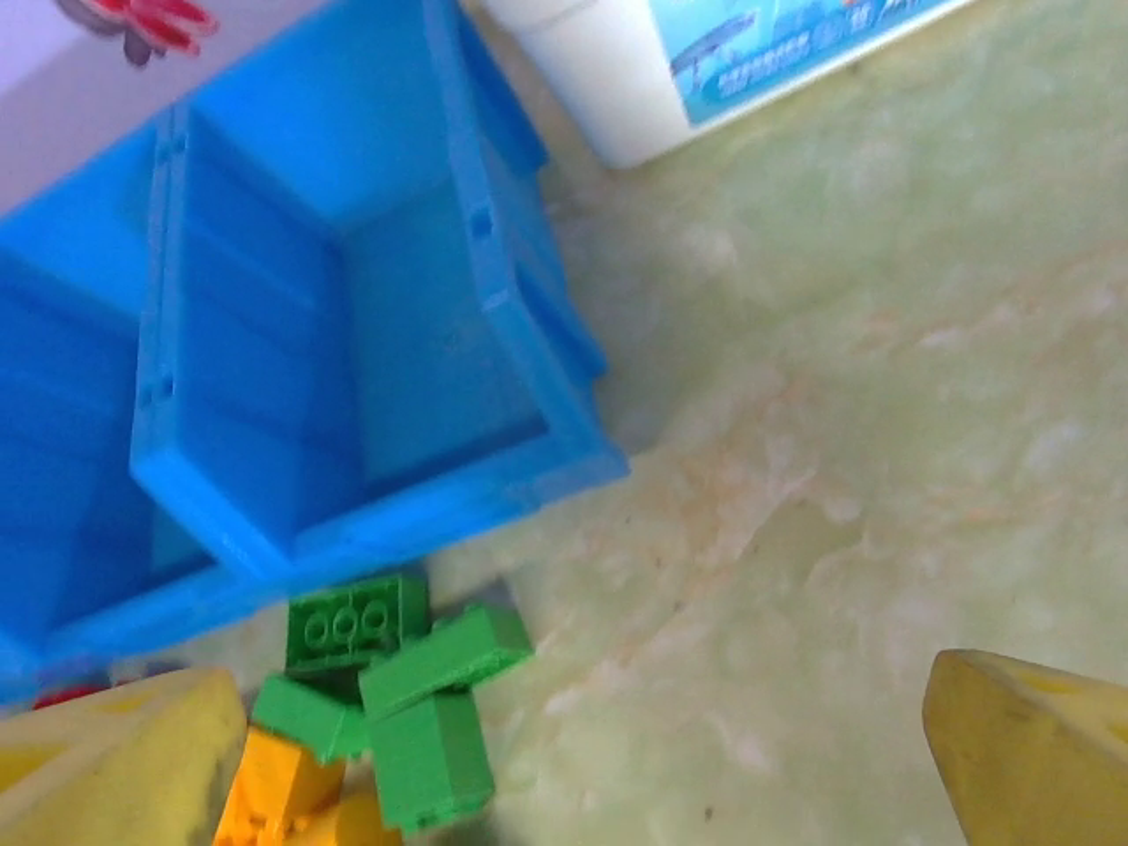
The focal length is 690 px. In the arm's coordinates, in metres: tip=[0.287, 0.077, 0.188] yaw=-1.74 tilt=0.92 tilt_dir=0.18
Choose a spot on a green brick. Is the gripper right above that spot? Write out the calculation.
Green brick: at (471, 647)
Where the gripper would land: (788, 707)
Offset right in the image: about -0.110 m
Offset up in the image: about 0.024 m
Image right, in the arm's axes = (cos(yaw), sin(yaw)) = (cos(-1.74), sin(-1.74)) = (-0.168, -0.986)
Image up, in the arm's axes = (-sin(yaw), cos(yaw)) = (0.986, -0.168)
Move = offset right * image right + offset up * image up = -0.110 * (-0.168, -0.986) + 0.024 * (0.986, -0.168) = (0.042, 0.104) m
Goal = tip + move = (0.287, 0.077) + (0.042, 0.104) = (0.329, 0.181) m
Length of the move = sqrt(0.042^2 + 0.104^2) = 0.112 m
Lined up (within 0.02 m)? 0.112 >= 0.02, so no
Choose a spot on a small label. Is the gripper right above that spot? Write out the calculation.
Small label: at (734, 51)
Where the gripper would land: (788, 707)
Offset right in the image: about 0.022 m, after correcting for the viewing angle (in raw pixels, the point is left of the landing spot)
Offset up in the image: about 0.258 m
Image right, in the arm's axes = (cos(yaw), sin(yaw)) = (cos(-1.74), sin(-1.74)) = (-0.168, -0.986)
Image up, in the arm's axes = (-sin(yaw), cos(yaw)) = (0.986, -0.168)
Move = offset right * image right + offset up * image up = 0.022 * (-0.168, -0.986) + 0.258 * (0.986, -0.168) = (0.251, -0.065) m
Goal = tip + move = (0.287, 0.077) + (0.251, -0.065) = (0.538, 0.012) m
Length of the move = sqrt(0.251^2 + (-0.065)^2) = 0.259 m
Lined up (within 0.02 m)? 0.259 >= 0.02, so no
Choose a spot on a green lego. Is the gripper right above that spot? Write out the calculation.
Green lego: at (342, 626)
Where the gripper would land: (788, 707)
Offset right in the image: about -0.187 m
Offset up in the image: about 0.038 m
Image right, in the arm's axes = (cos(yaw), sin(yaw)) = (cos(-1.74), sin(-1.74)) = (-0.168, -0.986)
Image up, in the arm's axes = (-sin(yaw), cos(yaw)) = (0.986, -0.168)
Move = offset right * image right + offset up * image up = -0.187 * (-0.168, -0.986) + 0.038 * (0.986, -0.168) = (0.069, 0.178) m
Goal = tip + move = (0.287, 0.077) + (0.069, 0.178) = (0.356, 0.255) m
Length of the move = sqrt(0.069^2 + 0.178^2) = 0.191 m
Lined up (within 0.02 m)? 0.191 >= 0.02, so no
